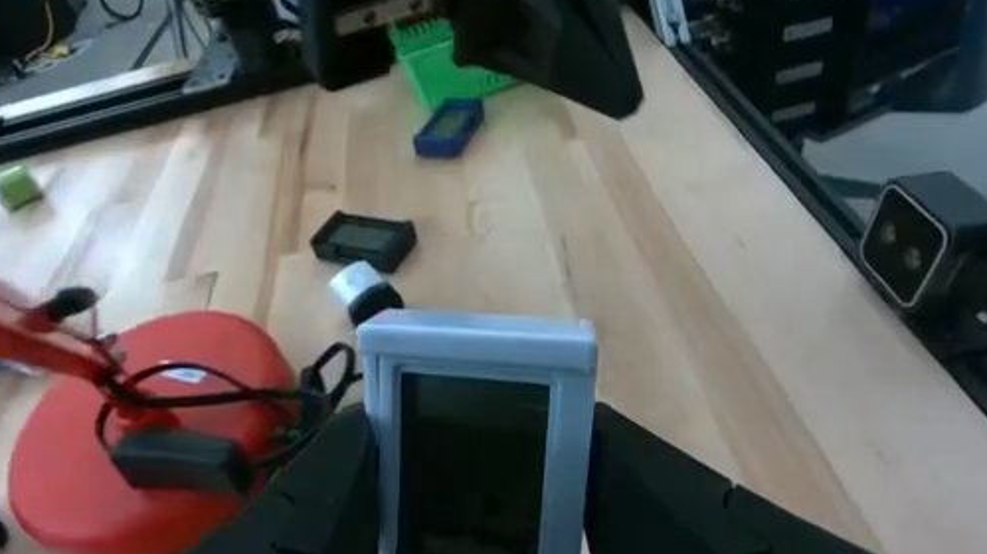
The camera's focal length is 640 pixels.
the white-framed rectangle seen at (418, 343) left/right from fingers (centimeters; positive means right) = -1
